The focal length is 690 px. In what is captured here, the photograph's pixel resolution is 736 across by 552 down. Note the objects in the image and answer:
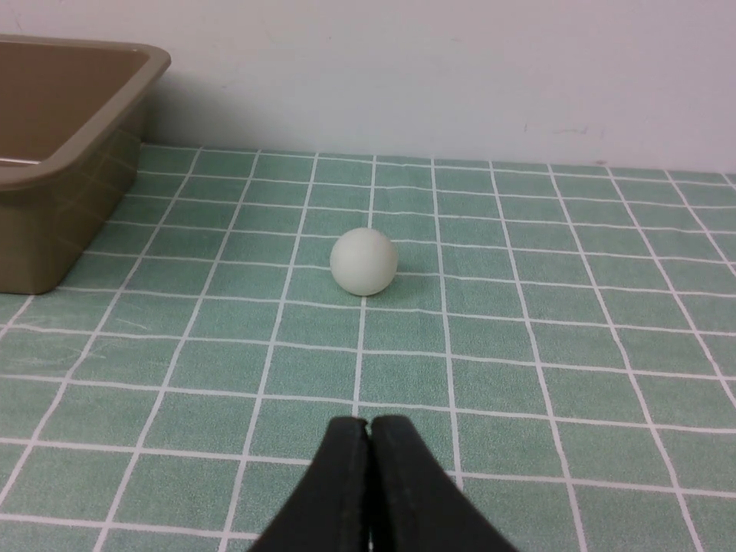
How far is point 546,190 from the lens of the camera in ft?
1.82

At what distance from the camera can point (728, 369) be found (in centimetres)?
38.6

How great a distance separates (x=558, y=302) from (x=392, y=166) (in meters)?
0.20

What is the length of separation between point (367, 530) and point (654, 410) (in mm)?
299

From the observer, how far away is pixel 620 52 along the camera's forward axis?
0.54 meters

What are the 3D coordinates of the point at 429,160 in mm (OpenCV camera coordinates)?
(52, -97, 590)

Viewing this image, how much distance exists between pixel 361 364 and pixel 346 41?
0.930ft

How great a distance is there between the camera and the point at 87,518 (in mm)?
281

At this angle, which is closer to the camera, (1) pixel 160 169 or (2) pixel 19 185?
(2) pixel 19 185

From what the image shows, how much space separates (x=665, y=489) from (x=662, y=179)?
339mm

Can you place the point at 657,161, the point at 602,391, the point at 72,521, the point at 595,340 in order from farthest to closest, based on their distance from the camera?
1. the point at 657,161
2. the point at 595,340
3. the point at 602,391
4. the point at 72,521

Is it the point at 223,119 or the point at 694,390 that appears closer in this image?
the point at 694,390

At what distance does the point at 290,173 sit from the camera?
55.4cm

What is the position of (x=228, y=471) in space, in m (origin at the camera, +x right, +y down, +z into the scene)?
(-0.062, 0.087, 0.306)

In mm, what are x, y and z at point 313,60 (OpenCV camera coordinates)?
(-42, -168, 547)

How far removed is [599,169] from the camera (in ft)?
1.94

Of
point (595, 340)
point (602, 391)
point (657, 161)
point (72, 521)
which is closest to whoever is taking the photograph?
point (72, 521)

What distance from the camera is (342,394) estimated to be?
350 millimetres

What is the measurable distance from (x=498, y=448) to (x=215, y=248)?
231mm

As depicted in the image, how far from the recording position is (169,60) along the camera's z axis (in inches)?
19.40

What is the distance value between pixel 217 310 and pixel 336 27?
255mm

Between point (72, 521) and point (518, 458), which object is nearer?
point (72, 521)

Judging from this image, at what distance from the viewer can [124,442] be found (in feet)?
1.03
